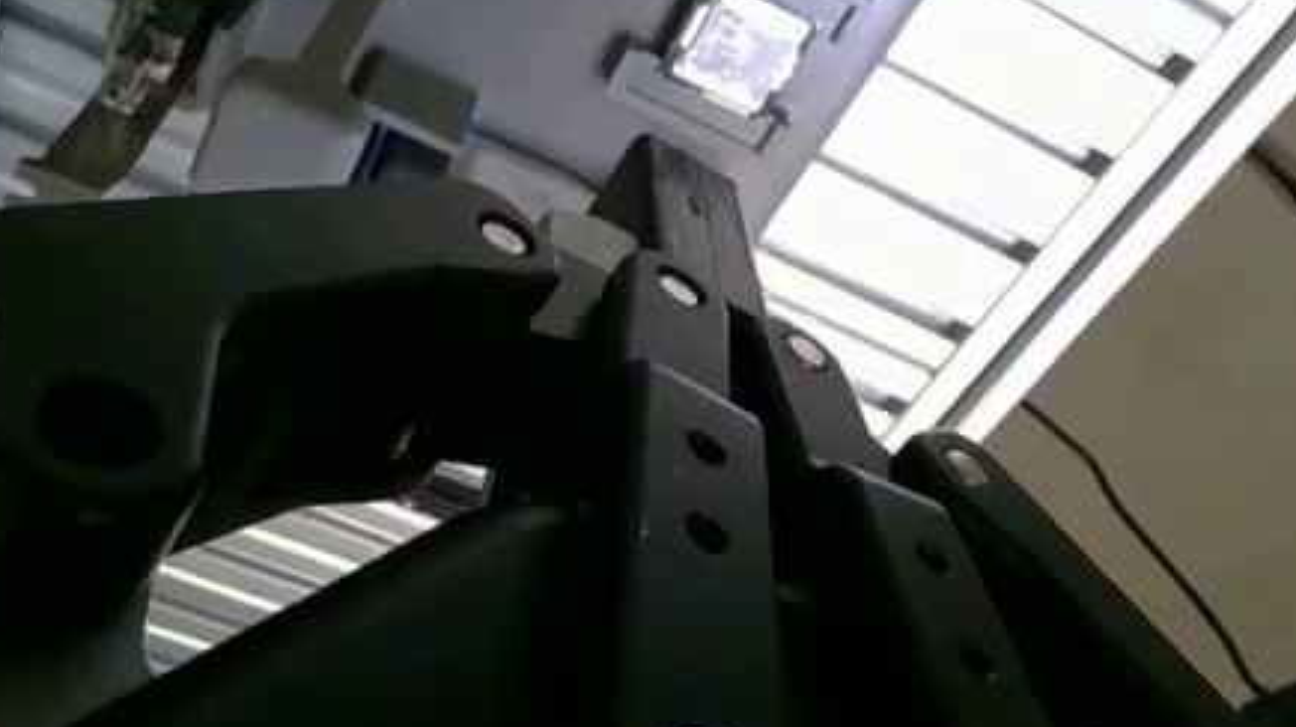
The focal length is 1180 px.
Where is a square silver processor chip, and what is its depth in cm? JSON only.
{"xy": [740, 43], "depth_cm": 35.4}
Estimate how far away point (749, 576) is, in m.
0.079
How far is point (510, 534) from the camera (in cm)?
8.3
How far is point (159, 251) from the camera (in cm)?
8.5
